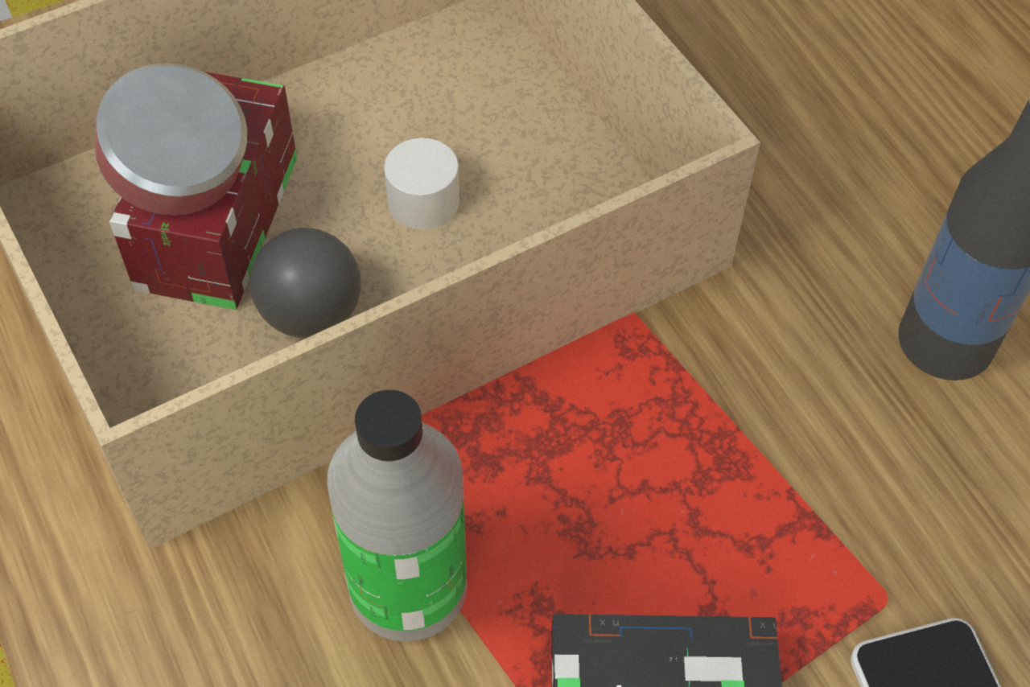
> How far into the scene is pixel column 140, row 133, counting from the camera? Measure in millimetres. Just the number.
822
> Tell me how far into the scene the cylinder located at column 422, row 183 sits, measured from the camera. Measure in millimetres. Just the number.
913
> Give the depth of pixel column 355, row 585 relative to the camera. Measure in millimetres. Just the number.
748
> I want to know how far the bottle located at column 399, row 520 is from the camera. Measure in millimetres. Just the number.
672
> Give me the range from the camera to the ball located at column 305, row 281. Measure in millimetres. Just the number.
841
